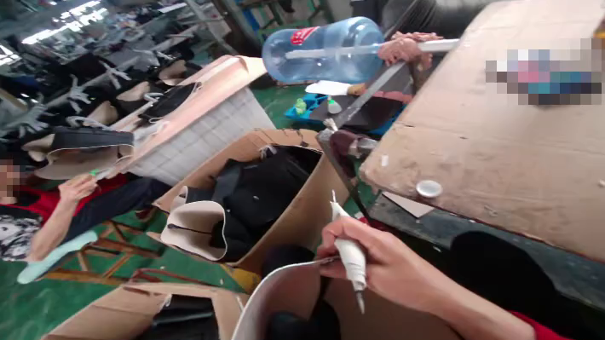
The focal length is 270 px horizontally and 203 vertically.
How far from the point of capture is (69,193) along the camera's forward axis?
2.695ft

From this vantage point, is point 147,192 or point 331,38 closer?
point 331,38

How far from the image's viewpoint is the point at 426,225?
0.941 meters

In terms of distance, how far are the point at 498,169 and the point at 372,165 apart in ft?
0.568

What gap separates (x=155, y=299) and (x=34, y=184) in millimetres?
1349

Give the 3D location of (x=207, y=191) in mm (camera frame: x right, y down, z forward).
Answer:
(-402, 111, 1131)

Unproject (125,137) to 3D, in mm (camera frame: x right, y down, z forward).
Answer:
(-742, -180, 1048)

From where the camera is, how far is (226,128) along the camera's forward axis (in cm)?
122.2

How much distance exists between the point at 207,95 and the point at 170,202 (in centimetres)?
65.6

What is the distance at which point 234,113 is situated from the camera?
1.225 meters

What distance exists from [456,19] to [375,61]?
0.321 meters

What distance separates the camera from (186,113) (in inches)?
43.77

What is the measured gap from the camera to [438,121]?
1.579 feet

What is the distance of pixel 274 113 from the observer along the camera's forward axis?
1.813 metres

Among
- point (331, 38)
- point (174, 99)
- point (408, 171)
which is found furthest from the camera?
point (174, 99)

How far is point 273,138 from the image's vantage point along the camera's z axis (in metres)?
1.172

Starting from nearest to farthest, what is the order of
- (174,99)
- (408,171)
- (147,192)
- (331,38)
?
(408,171)
(331,38)
(147,192)
(174,99)

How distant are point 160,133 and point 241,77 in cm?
51.5

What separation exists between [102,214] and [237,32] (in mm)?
2186

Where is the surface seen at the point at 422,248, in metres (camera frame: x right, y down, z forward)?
(0.367, 0.310, 0.923)

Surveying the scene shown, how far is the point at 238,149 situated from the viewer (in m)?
1.194

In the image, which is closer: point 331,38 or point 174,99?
point 331,38

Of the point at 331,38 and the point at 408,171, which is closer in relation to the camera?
the point at 408,171
